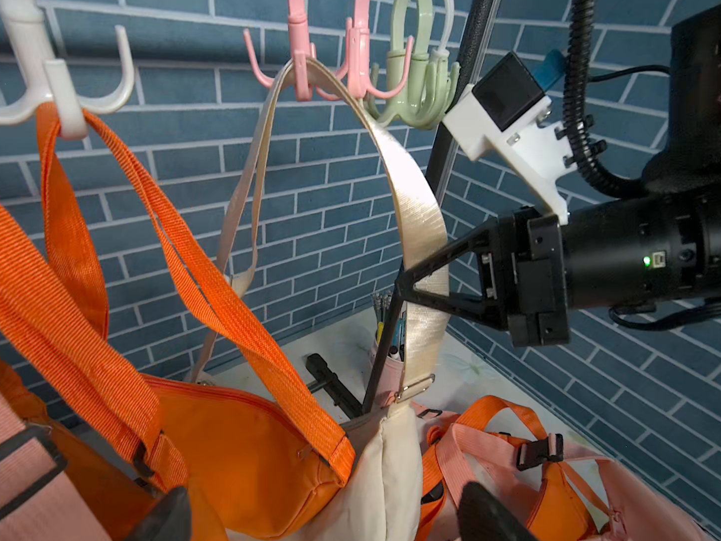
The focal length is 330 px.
Estimate the distance from the camera to the spot at pixel (134,530). Measure in mm.
66
Need depth of the spot at pixel (357,334) from the camera. Measure in mm.
739
how far away is the spot at pixel (611,257) from the spot at pixel (645,354)
Measure in mm.
547
Find the distance between the spot at pixel (387,464) and the camera. Measure in mm.
277
Estimate how far from the lens the spot at pixel (204,23) is. Measure in mm.
381
what is distance of the spot at pixel (608,217) to the camera
Measure in mm.
189
what's the real distance the spot at pixel (608,217) to the spot at pixel (134,530)
Measure in mm.
229
